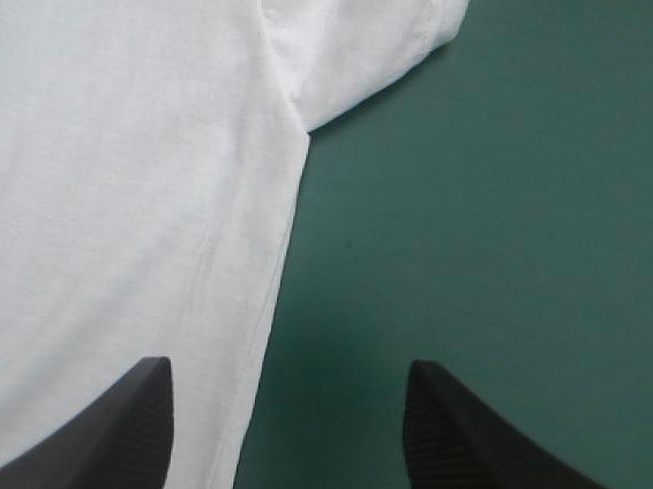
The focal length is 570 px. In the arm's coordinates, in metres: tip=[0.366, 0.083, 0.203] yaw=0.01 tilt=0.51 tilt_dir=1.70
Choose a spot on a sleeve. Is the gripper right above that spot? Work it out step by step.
Sleeve: at (338, 49)
Going straight down, the gripper lands at: (301, 366)
Error right in the picture ≈ 0.013 m
Error up in the picture ≈ 0.138 m
Picture right, in the arm's axes = (cos(yaw), sin(yaw)) = (cos(0.01), sin(0.01)) = (1.000, 0.010)
Picture up, in the arm's axes = (-sin(yaw), cos(yaw)) = (-0.010, 1.000)
Move = error right × picture right + error up × picture up = 0.013 × (1.000, 0.010) + 0.138 × (-0.010, 1.000) = (0.012, 0.138) m
Goal = tip + move = (0.366, 0.083) + (0.012, 0.138) = (0.378, 0.221) m
Length of the move = √(0.012² + 0.138²) = 0.139 m
Lined up (within 0.02 m)? 0.139 ≥ 0.02, so no
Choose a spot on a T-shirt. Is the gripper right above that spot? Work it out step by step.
T-shirt: at (111, 147)
Going straight down, the gripper lands at: (301, 366)
Error right in the picture ≈ -0.086 m
Error up in the picture ≈ 0.094 m
Picture right, in the arm's axes = (cos(yaw), sin(yaw)) = (cos(0.01), sin(0.01)) = (1.000, 0.010)
Picture up, in the arm's axes = (-sin(yaw), cos(yaw)) = (-0.010, 1.000)
Move = error right × picture right + error up × picture up = -0.086 × (1.000, 0.010) + 0.094 × (-0.010, 1.000) = (-0.087, 0.093) m
Goal = tip + move = (0.366, 0.083) + (-0.087, 0.093) = (0.279, 0.176) m
Length of the move = √((-0.087)² + 0.093²) = 0.127 m
Lined up (within 0.02 m)? 0.127 ≥ 0.02, so no
